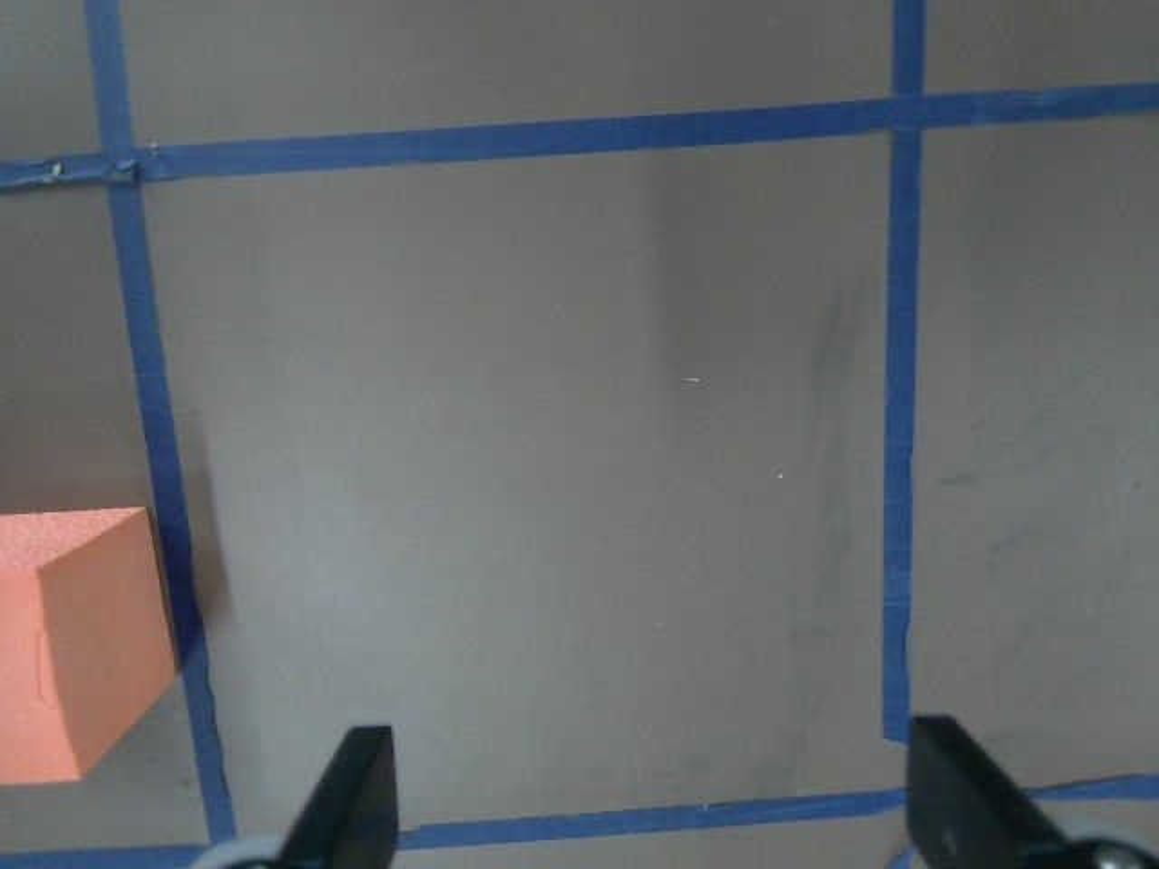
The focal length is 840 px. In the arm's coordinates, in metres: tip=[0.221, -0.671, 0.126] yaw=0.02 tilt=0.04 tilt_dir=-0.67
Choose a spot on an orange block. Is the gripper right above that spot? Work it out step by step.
Orange block: pixel (86, 647)
Going straight down, the gripper lands at: (610, 560)
Offset right in the image ≈ -0.156 m
Offset up in the image ≈ -0.011 m
Image right, in the arm's axes = (cos(yaw), sin(yaw)) = (cos(0.02), sin(0.02)) = (1.000, 0.020)
Image up, in the arm's axes = (-sin(yaw), cos(yaw)) = (-0.020, 1.000)
Move = offset right · image right + offset up · image up = -0.156 · (1.000, 0.020) + (-0.011) · (-0.020, 1.000) = (-0.156, -0.014) m
New position = tip + move = (0.221, -0.671) + (-0.156, -0.014) = (0.065, -0.685) m
Distance to move = √((-0.156)² + (-0.014)²) = 0.157 m
Lined up (within 0.02 m)? 0.157 ≥ 0.02, so no
